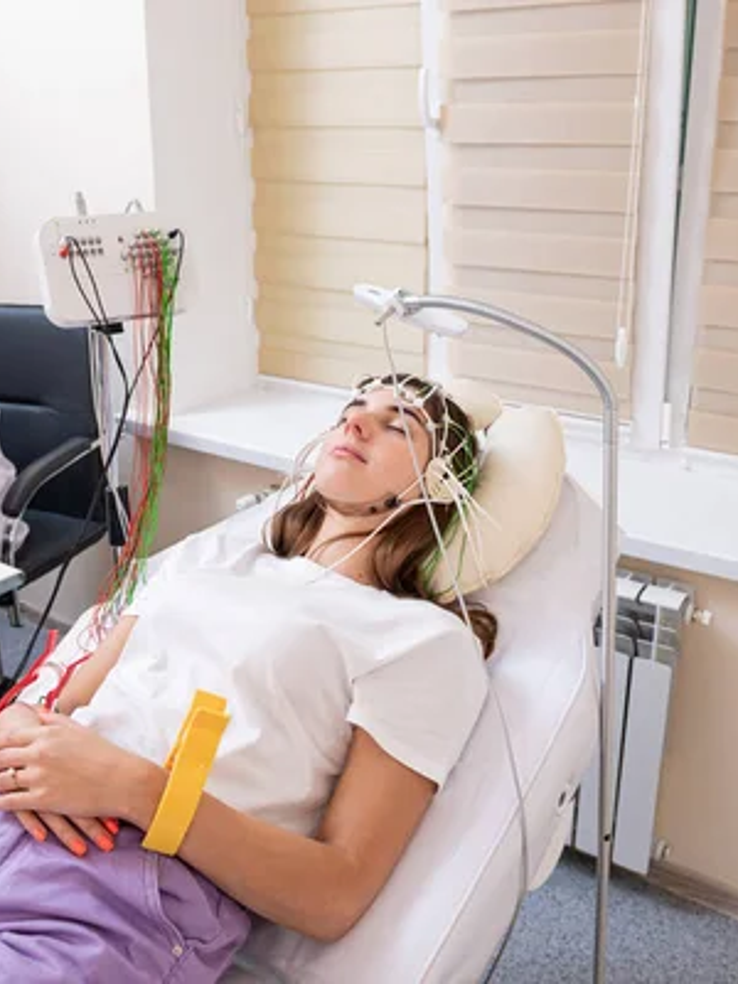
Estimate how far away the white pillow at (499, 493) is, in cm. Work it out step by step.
Edge pixels: (544, 408), (472, 595)
Actual size ≈ 27.7 cm
Size in the image = √((544 - 472)² + (595 - 408)²) = 200 px
Focal length ≈ 1110 px
Distance = focal length × actual size / size in the image = 1110 × 27.7 / 200 = 153.7 cm
